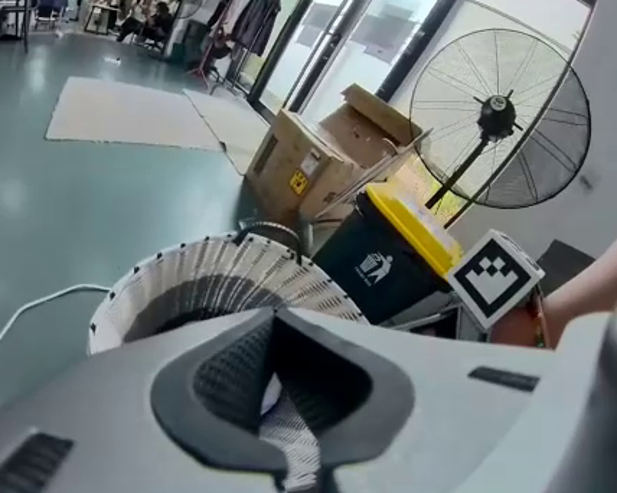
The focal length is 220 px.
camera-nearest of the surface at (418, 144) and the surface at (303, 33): surface at (418, 144)
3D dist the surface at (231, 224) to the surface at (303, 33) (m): 2.327
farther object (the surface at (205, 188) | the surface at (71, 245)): surface at (205, 188)
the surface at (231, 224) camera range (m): 0.918
